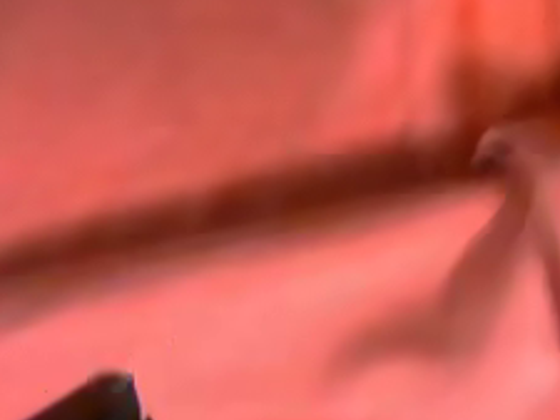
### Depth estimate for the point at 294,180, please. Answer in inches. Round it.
8

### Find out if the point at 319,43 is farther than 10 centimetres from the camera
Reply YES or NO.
YES.

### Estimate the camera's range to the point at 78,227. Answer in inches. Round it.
9

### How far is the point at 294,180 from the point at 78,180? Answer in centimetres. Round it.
6

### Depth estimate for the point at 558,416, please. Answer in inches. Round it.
8

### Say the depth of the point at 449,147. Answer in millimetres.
190

